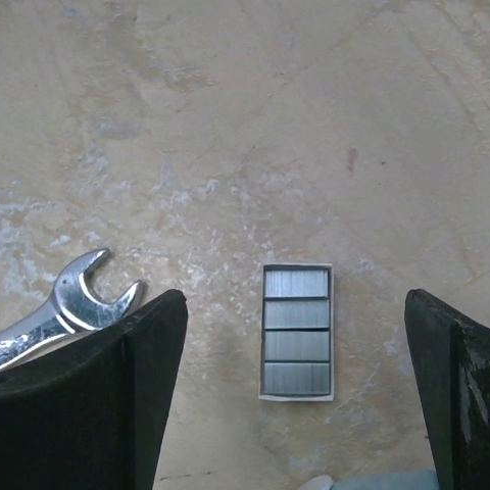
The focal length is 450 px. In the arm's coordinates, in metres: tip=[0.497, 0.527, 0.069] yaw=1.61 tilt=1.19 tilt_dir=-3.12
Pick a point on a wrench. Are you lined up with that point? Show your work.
Wrench: at (70, 313)
Where the gripper would land if lowered vertically: (293, 315)
Offset right in the picture ~ -0.094 m
Offset up in the picture ~ 0.001 m
Picture right, in the arm's axes = (cos(yaw), sin(yaw)) = (cos(1.61), sin(1.61)) = (-0.039, 0.999)
Picture up, in the arm's axes = (-sin(yaw), cos(yaw)) = (-0.999, -0.039)
Move = offset right * picture right + offset up * picture up = -0.094 * (-0.039, 0.999) + 0.001 * (-0.999, -0.039) = (0.003, -0.094) m
Target = tip + move = (0.497, 0.527) + (0.003, -0.094) = (0.500, 0.433) m
Distance to move = sqrt(0.003**2 + (-0.094)**2) = 0.094 m
Lined up (within 0.02 m)? 0.094 >= 0.02, so no
